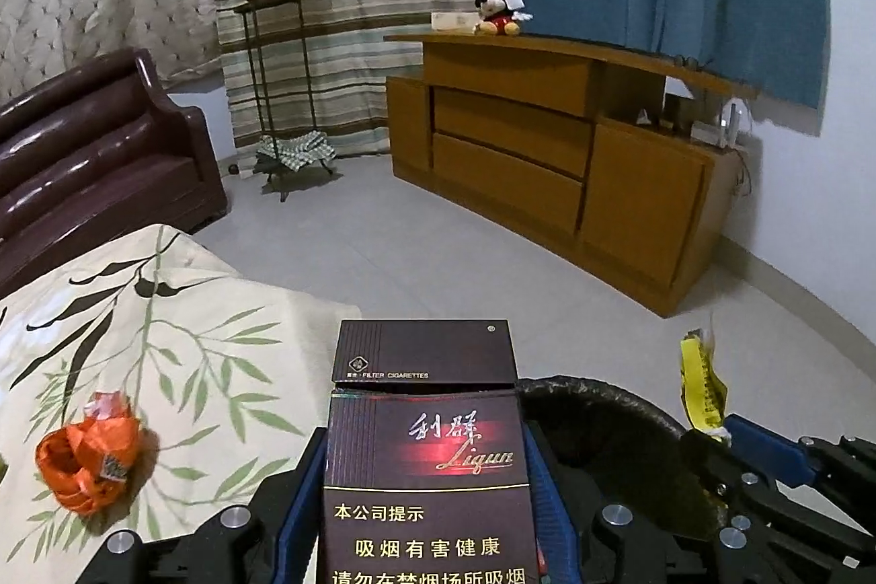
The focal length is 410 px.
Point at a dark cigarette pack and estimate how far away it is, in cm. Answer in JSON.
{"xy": [427, 523], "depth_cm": 9.4}
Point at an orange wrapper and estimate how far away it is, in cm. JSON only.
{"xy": [84, 459], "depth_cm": 11.8}
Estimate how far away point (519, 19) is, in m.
1.063
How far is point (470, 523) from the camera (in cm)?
9.4
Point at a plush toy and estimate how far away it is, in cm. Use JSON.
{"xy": [499, 10], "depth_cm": 109.0}
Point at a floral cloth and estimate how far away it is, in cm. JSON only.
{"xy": [222, 362], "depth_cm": 19.1}
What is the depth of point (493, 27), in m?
1.082
